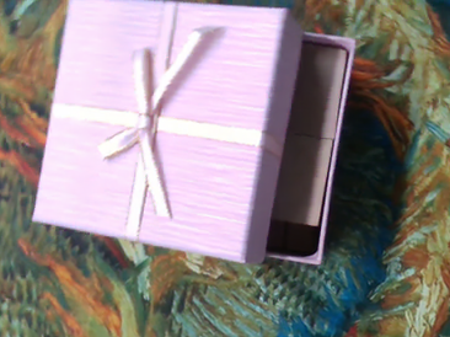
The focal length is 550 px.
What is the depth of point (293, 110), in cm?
36.4
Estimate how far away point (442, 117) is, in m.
0.428
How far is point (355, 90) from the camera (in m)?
0.427
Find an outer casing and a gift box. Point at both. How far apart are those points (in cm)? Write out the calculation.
Outer casing: at (165, 129), depth: about 34.1 cm
Gift box: at (320, 146), depth: about 36.2 cm
Gap in the image plane: about 9.6 cm
Depth gap = 36.2 - 34.1 = 2.1 cm
Total distance = sqrt(gap in the image plane^2 + depth gap^2) = sqrt(9.6^2 + 2.1^2) = 9.8 cm
